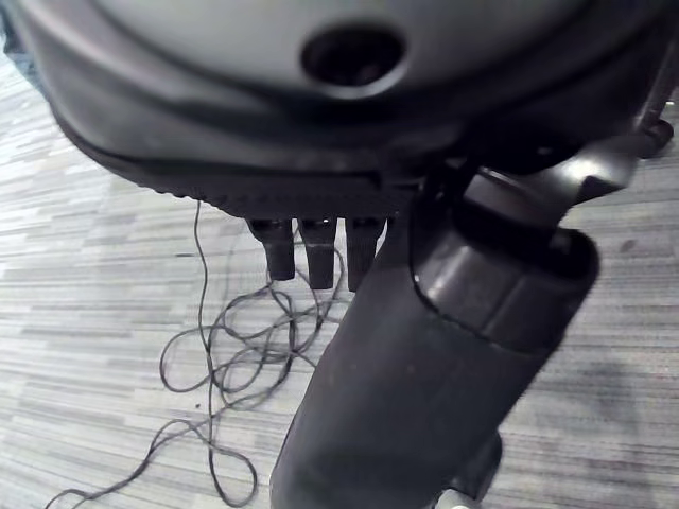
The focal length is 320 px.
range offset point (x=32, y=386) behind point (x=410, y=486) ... 27 inches
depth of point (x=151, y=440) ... 26 inches
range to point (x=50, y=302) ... 35 inches
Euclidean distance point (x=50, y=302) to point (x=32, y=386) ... 9 inches
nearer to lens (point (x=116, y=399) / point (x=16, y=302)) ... point (x=116, y=399)
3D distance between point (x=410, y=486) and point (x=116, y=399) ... 33 inches
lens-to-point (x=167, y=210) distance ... 36 inches
